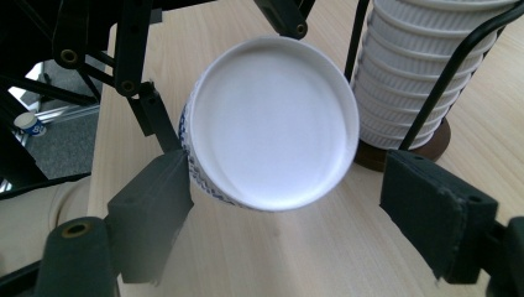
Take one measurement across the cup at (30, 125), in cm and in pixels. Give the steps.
Actual span ≈ 12.8 cm
Edges: (20, 115), (41, 135)
Apparent span = √((41 - 20)² + (135 - 115)²) = 29 px
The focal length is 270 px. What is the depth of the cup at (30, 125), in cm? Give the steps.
Distance from the camera = focal length · actual span / apparent span = 270 · 12.8 / 29 = 119.2 cm
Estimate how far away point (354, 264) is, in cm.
19.0
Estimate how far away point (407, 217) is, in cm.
10.1
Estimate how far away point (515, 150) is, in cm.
23.7
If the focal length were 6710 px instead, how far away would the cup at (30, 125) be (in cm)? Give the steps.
Distance from the camera = focal length · actual span / apparent span = 6710 · 12.8 / 29 = 2961.7 cm
